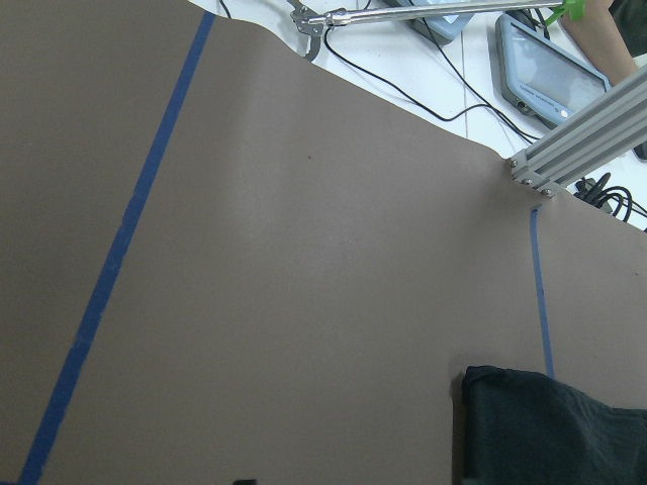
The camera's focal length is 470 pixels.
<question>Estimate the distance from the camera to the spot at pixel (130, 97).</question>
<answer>0.360 metres</answer>
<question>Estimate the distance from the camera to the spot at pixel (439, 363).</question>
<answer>0.395 metres</answer>
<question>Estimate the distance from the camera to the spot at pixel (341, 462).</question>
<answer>0.321 metres</answer>
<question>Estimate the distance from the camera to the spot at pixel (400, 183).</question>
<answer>0.461 metres</answer>
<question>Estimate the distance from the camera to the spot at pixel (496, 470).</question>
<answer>0.369 metres</answer>
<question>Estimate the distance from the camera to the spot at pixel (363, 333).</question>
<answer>0.371 metres</answer>
